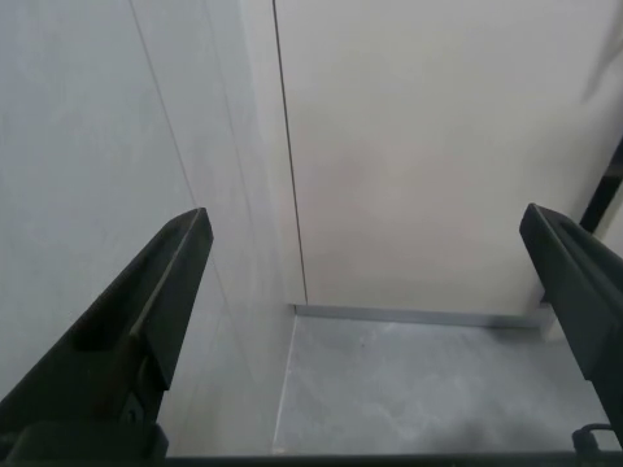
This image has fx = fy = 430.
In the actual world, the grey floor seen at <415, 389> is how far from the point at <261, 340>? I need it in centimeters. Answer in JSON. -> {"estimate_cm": 33.2}
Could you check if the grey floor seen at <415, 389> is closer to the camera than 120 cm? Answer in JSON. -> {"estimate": true}
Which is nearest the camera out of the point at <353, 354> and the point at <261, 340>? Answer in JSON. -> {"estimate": "point at <261, 340>"}
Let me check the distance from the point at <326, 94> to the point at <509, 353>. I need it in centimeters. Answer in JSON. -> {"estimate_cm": 60.2}
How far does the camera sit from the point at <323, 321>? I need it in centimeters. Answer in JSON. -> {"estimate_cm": 83.6}
